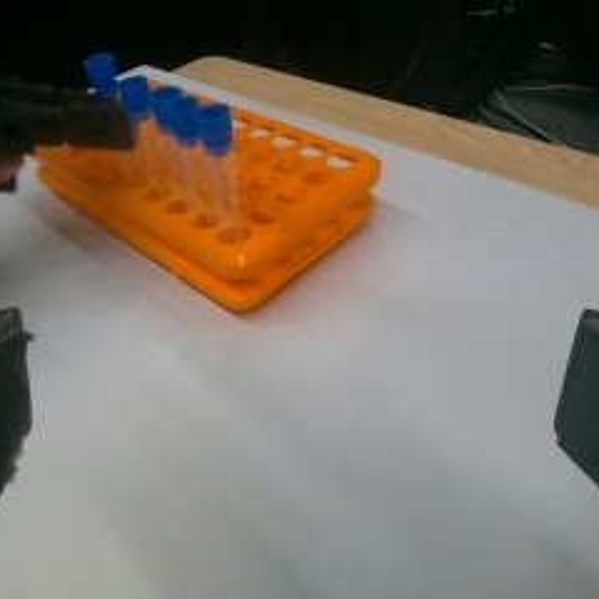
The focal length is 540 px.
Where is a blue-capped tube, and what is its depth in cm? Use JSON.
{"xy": [213, 118], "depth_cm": 23.5}
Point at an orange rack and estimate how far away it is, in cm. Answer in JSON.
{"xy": [308, 178], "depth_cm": 32.1}
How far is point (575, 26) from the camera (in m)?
1.579
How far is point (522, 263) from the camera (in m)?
0.309
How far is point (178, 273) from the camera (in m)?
0.319
